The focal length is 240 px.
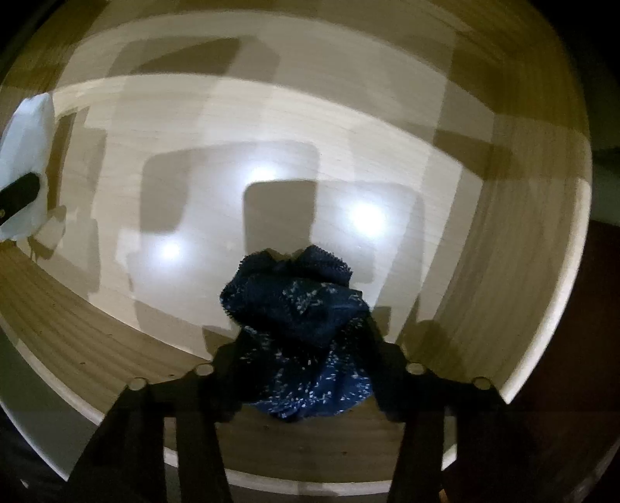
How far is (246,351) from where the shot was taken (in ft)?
0.298

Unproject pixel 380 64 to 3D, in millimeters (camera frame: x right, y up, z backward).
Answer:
(35, 96, -82)

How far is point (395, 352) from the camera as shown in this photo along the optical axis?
0.079 metres

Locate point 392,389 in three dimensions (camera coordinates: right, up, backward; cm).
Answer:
(2.6, -3.9, -6.3)

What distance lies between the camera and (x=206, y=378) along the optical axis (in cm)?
6.6

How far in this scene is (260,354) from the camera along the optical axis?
9.0 centimetres

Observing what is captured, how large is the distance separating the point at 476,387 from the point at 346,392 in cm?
5.6

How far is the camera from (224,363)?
0.252ft

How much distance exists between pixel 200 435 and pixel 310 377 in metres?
0.054

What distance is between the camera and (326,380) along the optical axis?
0.300 feet

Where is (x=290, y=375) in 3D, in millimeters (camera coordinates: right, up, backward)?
(-7, -45, -87)

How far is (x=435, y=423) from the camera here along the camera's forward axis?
0.146 feet

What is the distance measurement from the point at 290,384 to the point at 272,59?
14.4cm

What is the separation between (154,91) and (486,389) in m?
0.191

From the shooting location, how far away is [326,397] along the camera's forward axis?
9.3cm

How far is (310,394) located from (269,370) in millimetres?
21

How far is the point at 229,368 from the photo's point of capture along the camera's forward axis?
0.074 meters
